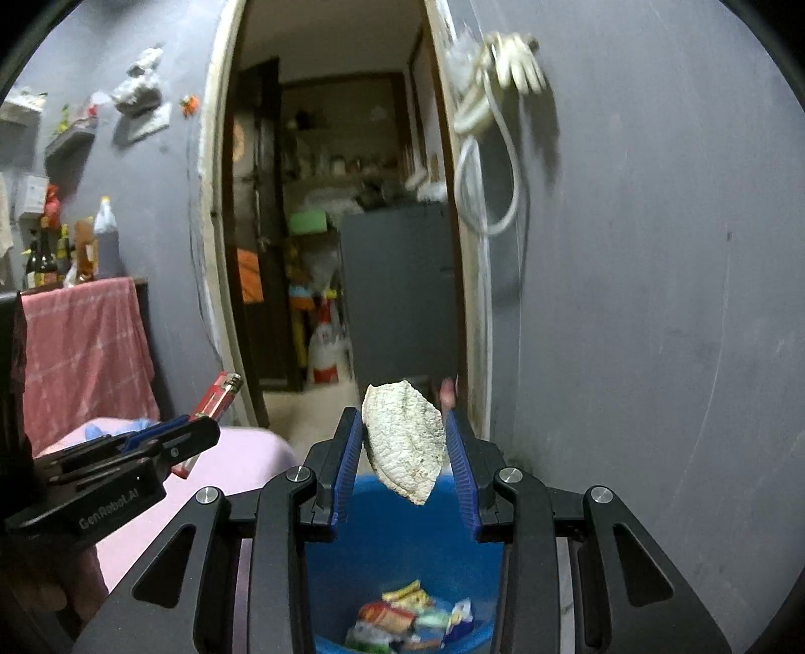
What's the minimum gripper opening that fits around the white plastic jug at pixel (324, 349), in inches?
6.9 inches.
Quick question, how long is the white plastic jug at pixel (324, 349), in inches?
13.5 inches.
